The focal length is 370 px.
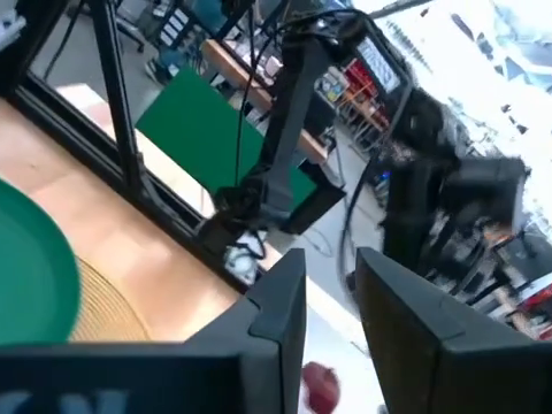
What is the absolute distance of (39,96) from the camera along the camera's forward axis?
53.7 centimetres

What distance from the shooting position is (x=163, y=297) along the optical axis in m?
0.468

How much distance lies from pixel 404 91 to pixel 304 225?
2.324 meters

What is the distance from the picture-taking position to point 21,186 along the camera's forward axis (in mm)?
432

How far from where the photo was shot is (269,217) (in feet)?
1.759

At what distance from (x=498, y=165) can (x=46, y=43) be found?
564 mm

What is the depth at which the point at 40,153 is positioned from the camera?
1.607 feet

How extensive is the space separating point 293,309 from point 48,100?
0.598 metres

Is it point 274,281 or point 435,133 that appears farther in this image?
point 435,133

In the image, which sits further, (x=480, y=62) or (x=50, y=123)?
(x=480, y=62)

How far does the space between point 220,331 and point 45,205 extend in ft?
1.497

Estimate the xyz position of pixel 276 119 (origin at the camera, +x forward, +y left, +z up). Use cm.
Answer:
(56.1, -0.1, 13.2)

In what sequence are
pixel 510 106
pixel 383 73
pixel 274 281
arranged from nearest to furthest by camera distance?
1. pixel 274 281
2. pixel 383 73
3. pixel 510 106

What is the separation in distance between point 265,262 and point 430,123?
0.380m

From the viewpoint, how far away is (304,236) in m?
3.149

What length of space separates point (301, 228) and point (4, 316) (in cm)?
249.5

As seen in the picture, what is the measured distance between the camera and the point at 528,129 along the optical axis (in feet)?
13.415

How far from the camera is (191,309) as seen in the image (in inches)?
19.17

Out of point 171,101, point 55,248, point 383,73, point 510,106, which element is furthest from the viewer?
point 510,106

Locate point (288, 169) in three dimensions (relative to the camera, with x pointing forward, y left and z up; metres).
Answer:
(0.553, -0.018, 0.055)

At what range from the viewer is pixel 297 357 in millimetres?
85

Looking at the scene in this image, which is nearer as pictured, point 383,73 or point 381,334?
point 381,334

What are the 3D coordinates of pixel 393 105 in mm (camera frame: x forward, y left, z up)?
(452, -145, 125)
